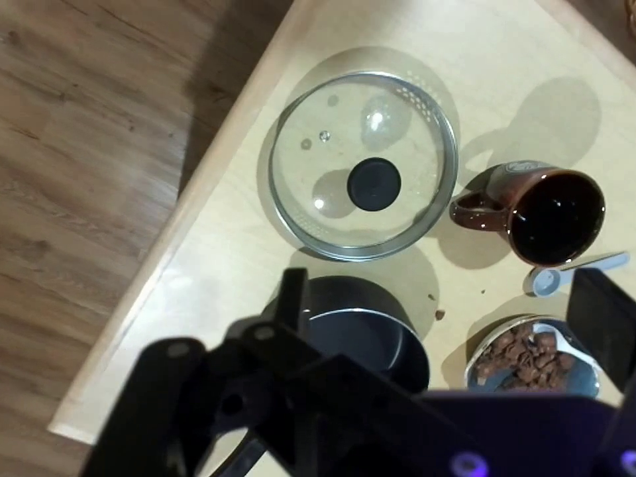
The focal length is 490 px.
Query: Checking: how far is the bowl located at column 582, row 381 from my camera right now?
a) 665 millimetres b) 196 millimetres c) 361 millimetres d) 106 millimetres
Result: a) 665 millimetres
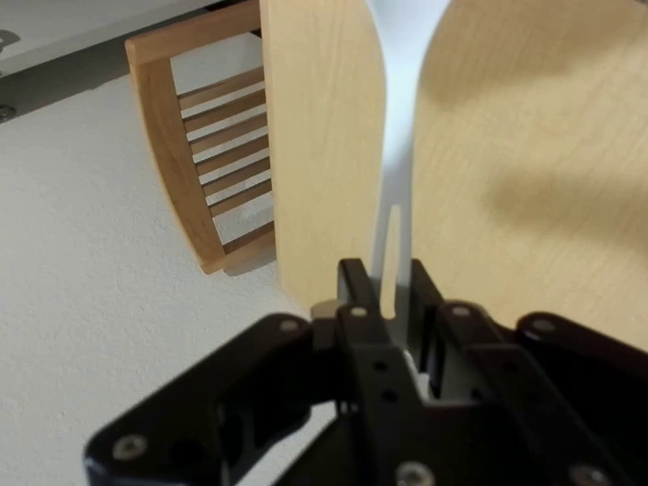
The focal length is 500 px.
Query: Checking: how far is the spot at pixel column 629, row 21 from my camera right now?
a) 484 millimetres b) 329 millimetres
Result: b) 329 millimetres
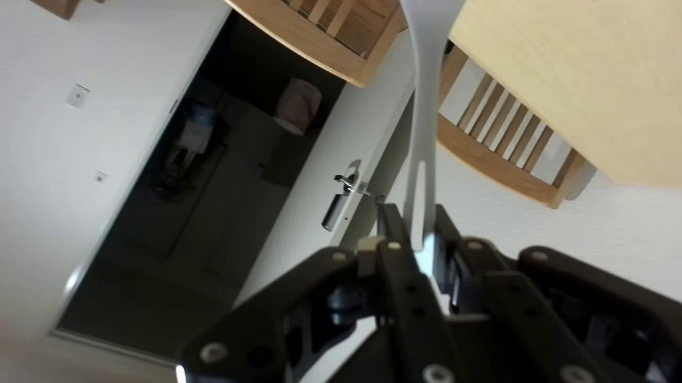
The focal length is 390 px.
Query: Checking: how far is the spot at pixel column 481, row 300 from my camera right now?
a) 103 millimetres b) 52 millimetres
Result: a) 103 millimetres
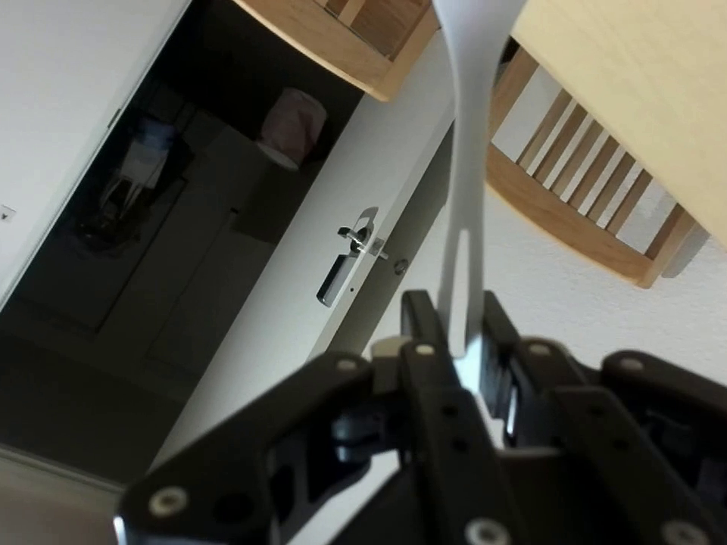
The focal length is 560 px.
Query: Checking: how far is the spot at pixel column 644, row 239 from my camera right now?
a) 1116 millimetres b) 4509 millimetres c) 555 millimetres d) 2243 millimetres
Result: a) 1116 millimetres
